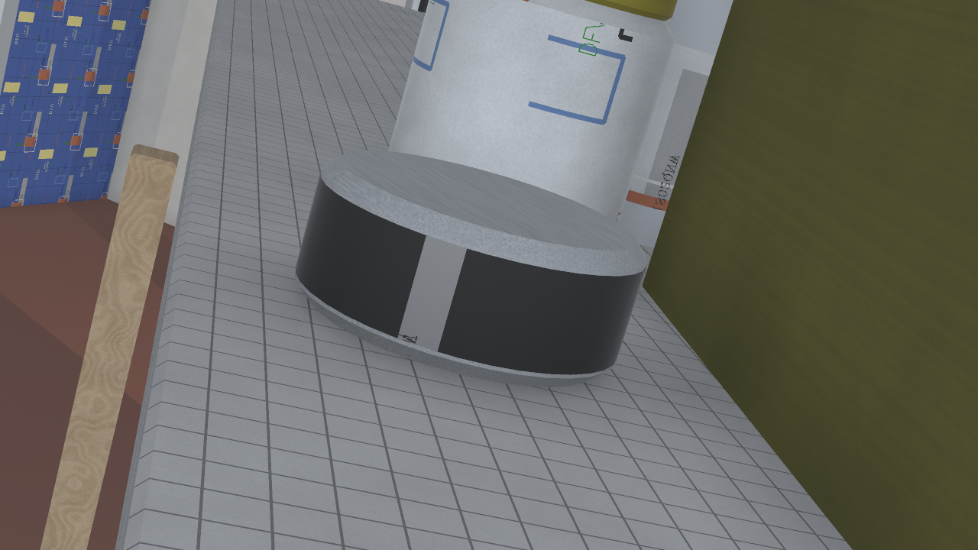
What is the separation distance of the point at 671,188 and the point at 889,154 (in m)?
0.229

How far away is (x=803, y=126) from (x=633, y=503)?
135 mm

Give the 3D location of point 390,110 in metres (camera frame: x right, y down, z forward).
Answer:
(-0.049, -0.082, 0.712)

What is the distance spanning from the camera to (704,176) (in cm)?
44.5

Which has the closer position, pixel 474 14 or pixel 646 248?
pixel 474 14

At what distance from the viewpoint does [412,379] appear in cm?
32.0

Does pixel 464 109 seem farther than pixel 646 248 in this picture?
No

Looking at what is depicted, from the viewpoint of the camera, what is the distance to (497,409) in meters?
0.316

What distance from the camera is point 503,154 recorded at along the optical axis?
45.9 centimetres

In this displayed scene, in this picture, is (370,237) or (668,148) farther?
(668,148)

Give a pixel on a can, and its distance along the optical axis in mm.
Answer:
(468, 269), 323 mm

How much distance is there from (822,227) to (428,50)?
0.172m

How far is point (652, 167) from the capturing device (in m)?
0.546

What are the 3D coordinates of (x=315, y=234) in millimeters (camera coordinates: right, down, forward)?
(-42, -10, 346)

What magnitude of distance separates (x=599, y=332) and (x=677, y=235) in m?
0.124

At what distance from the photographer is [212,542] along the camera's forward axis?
0.218m

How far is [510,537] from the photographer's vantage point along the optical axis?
251mm

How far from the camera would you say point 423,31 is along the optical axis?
48.0 centimetres
